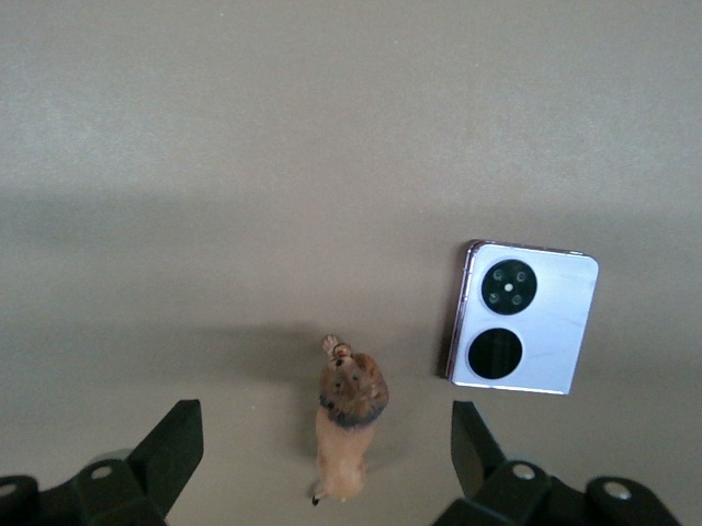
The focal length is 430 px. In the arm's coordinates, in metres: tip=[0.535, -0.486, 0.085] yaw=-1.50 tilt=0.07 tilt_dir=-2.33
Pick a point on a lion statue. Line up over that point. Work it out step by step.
Lion statue: at (349, 422)
Going straight down, the gripper lands at: (328, 401)
Offset right in the image ~ 0.009 m
Offset up in the image ~ -0.007 m
Image right, in the arm's axes = (cos(yaw), sin(yaw)) = (cos(-1.50), sin(-1.50)) = (0.071, -0.997)
Image up, in the arm's axes = (-sin(yaw), cos(yaw)) = (0.997, 0.071)
Move = offset right * image right + offset up * image up = 0.009 * (0.071, -0.997) + (-0.007) * (0.997, 0.071) = (-0.006, -0.009) m
Goal = tip + move = (0.535, -0.486) + (-0.006, -0.009) = (0.529, -0.495) m
Length of the move = sqrt((-0.006)**2 + (-0.009)**2) = 0.011 m
Lined up before the move (within 0.02 m)? 0.011 < 0.02, so yes
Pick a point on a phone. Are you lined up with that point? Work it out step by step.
Phone: at (524, 319)
Going straight down, the gripper lands at: (328, 401)
Offset right in the image ~ 0.111 m
Offset up in the image ~ 0.020 m
Image right, in the arm's axes = (cos(yaw), sin(yaw)) = (cos(-1.50), sin(-1.50)) = (0.071, -0.997)
Image up, in the arm's axes = (-sin(yaw), cos(yaw)) = (0.997, 0.071)
Move = offset right * image right + offset up * image up = 0.111 * (0.071, -0.997) + 0.020 * (0.997, 0.071) = (0.028, -0.109) m
Goal = tip + move = (0.535, -0.486) + (0.028, -0.109) = (0.563, -0.595) m
Length of the move = sqrt(0.028**2 + (-0.109)**2) = 0.113 m
Lined up (within 0.02 m)? 0.113 >= 0.02, so no
